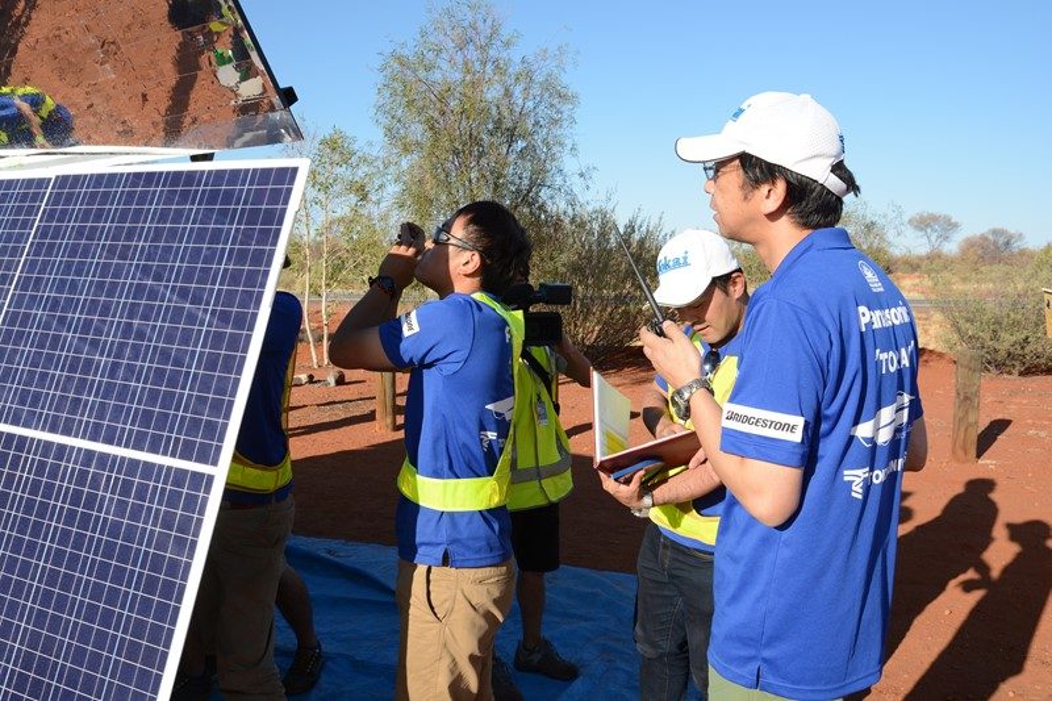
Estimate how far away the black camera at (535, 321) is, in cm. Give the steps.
Endpoints: (504, 300), (572, 300)
Real span ≈ 31.9 cm
Span in the image = 572 - 504 = 68 px
Focal length ≈ 930 px
Depth = focal length × real span / span in the image = 930 × 31.9 / 68 = 436.3 cm
